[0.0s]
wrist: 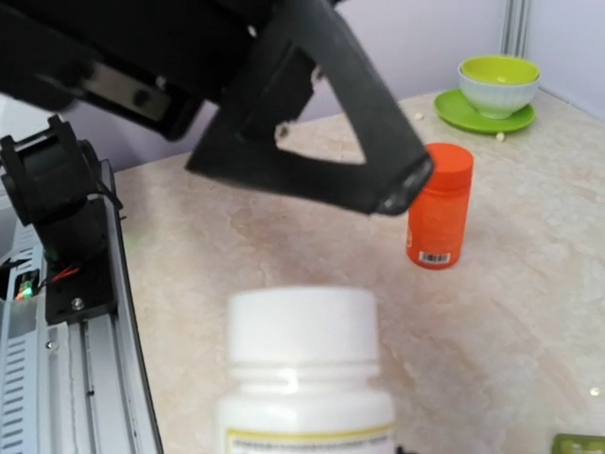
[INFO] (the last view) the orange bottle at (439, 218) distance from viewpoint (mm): 404
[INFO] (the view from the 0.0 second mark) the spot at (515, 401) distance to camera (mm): 325
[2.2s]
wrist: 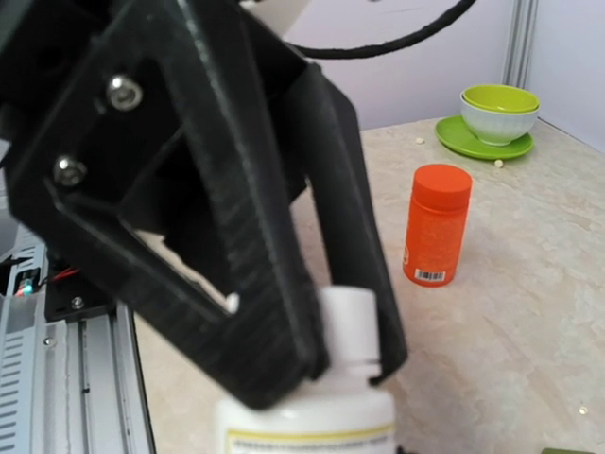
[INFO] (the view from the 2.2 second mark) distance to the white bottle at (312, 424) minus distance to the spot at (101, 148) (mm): -22
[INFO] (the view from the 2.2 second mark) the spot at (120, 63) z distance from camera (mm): 85
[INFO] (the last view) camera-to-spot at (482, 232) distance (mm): 521
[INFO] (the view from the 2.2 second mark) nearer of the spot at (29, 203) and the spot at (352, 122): spot at (29, 203)
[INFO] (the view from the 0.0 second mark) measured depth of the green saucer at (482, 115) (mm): 678
